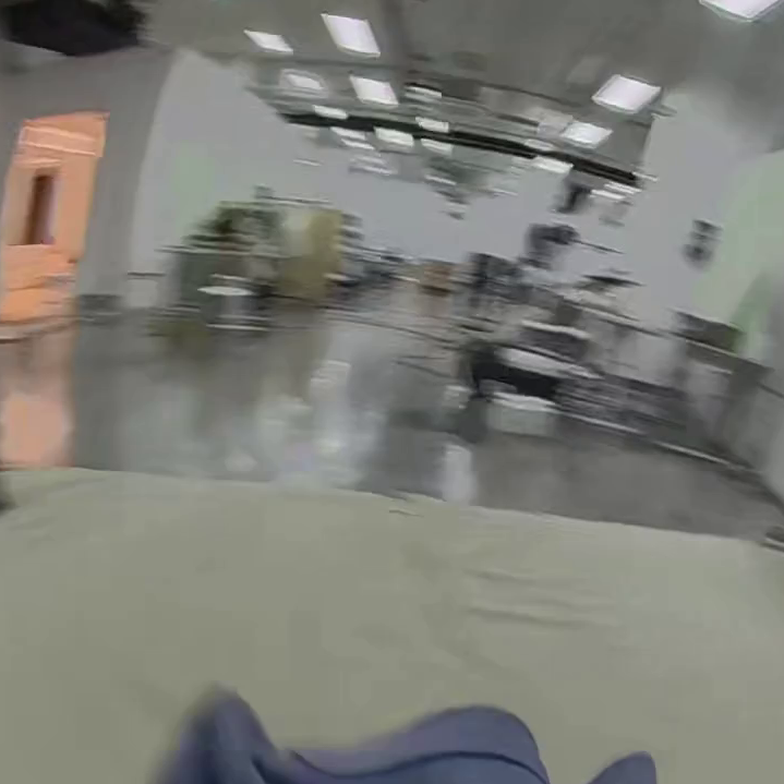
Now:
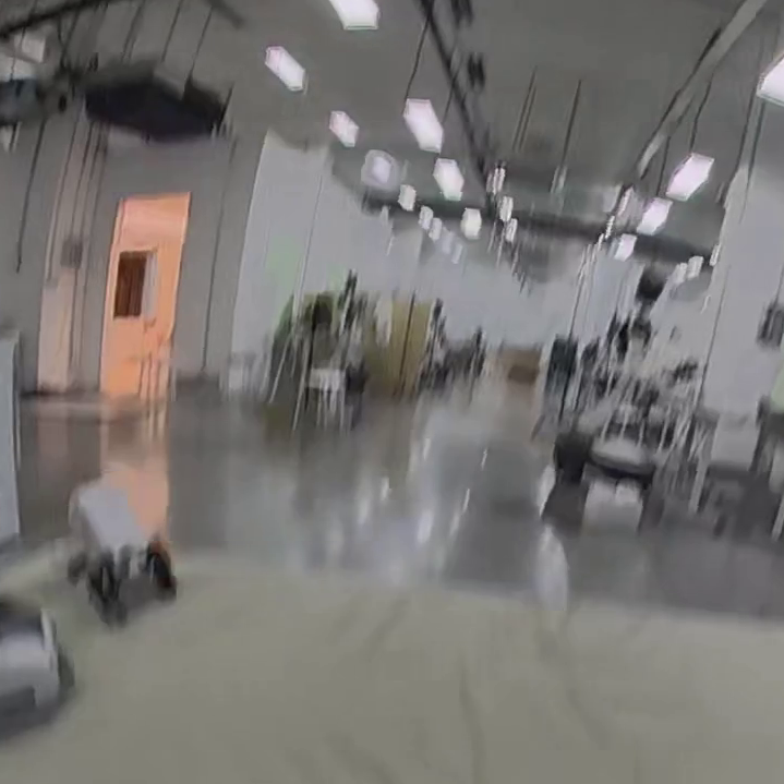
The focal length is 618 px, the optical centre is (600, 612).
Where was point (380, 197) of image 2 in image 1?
[299, 111]
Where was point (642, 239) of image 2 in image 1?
[573, 156]
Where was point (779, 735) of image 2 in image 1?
[694, 661]
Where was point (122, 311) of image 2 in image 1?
[28, 232]
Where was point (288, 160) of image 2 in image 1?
[206, 74]
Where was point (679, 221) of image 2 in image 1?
[612, 139]
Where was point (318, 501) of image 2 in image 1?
[219, 415]
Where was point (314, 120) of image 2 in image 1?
[236, 33]
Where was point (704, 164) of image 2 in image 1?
[641, 82]
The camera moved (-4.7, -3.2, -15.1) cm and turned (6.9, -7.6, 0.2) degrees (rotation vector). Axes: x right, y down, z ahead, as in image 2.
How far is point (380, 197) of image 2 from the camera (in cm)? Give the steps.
Match in image 1: (299, 111)
Lens distortion: too large to triangulate
Depth ≈ 571.1 cm
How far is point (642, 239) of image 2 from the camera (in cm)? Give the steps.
Match in image 1: (573, 156)
Lens distortion: too large to triangulate
Depth ≈ 647.8 cm
